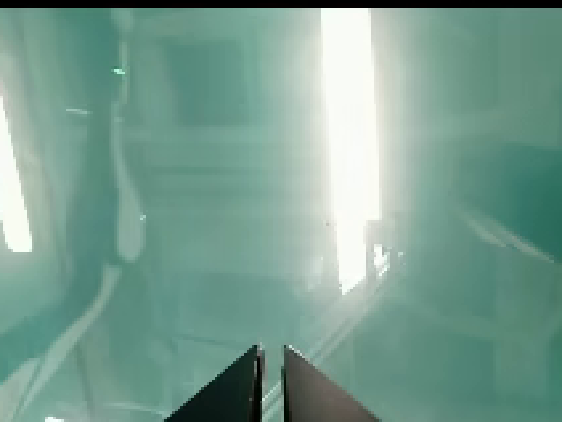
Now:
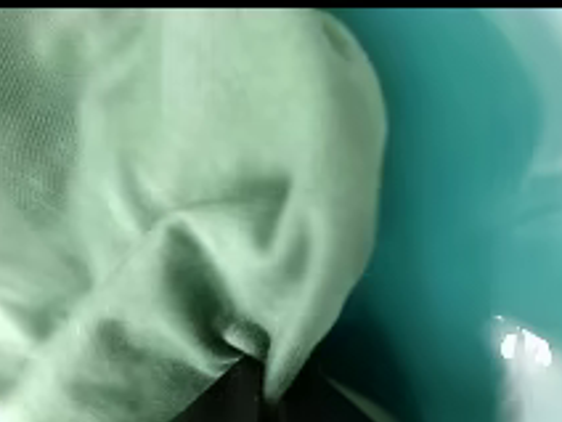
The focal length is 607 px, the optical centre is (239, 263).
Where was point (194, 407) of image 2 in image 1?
on the gripper
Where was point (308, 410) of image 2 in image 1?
on the gripper
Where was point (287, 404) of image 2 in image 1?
on the gripper
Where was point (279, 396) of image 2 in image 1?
on the gripper
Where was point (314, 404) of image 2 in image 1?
on the gripper
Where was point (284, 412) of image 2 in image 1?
on the gripper
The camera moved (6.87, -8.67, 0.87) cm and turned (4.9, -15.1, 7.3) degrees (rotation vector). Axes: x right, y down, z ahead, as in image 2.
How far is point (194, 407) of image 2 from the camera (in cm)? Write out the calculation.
Match in image 1: it moves with the camera, so can't triangulate
Estimated depth ≈ 12.5 cm
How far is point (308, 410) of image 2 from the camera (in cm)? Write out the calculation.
Match in image 1: it moves with the camera, so can't triangulate
Estimated depth ≈ 12.3 cm
